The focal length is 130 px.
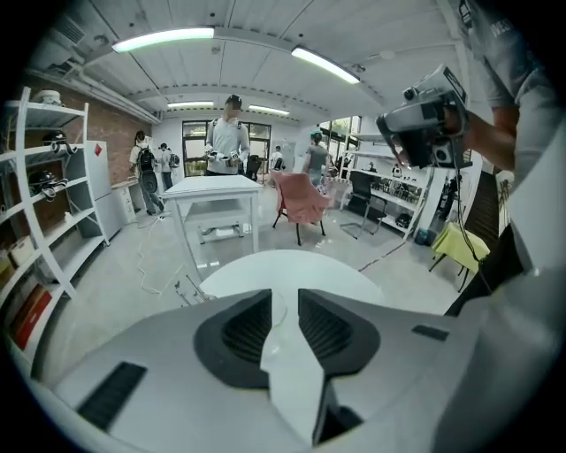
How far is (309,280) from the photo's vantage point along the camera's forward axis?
0.353m

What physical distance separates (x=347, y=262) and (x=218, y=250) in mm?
1403

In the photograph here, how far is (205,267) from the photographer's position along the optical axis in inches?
43.25

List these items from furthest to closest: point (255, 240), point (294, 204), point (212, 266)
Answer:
point (294, 204) → point (212, 266) → point (255, 240)

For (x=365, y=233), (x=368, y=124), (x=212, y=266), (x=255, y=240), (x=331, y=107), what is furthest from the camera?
(x=368, y=124)

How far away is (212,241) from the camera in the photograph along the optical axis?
1.484 meters

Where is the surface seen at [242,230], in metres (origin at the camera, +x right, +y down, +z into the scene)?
(-0.529, 0.060, 1.650)

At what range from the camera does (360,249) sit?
1.580 meters

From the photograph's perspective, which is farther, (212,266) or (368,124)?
(368,124)

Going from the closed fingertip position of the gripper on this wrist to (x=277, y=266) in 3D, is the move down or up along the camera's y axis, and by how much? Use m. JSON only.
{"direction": "down", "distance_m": 0.069}

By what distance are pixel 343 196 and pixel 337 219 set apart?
2.892 ft

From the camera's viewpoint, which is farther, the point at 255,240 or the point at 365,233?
the point at 365,233

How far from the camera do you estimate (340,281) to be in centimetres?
33.9

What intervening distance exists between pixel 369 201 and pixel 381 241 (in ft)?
2.445

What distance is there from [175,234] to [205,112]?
4367 millimetres

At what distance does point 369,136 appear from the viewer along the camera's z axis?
2231mm

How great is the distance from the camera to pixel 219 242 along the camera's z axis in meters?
1.471

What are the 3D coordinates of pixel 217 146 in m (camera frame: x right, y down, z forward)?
(-0.690, -0.831, 1.180)

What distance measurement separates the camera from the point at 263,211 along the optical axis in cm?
248.3

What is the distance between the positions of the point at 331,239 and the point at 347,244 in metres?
0.226

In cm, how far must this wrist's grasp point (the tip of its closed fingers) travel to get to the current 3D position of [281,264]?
29.0

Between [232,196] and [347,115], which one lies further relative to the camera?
[347,115]

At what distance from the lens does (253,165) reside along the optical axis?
11.123 feet

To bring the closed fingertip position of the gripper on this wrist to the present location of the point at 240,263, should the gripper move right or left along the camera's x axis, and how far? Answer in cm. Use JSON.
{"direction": "left", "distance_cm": 13.4}

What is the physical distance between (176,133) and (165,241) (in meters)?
4.256

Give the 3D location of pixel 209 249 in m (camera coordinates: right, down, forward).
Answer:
(-0.830, 0.258, 1.343)

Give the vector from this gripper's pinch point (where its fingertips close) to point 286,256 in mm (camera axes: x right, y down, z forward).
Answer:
(-2, 45, 312)
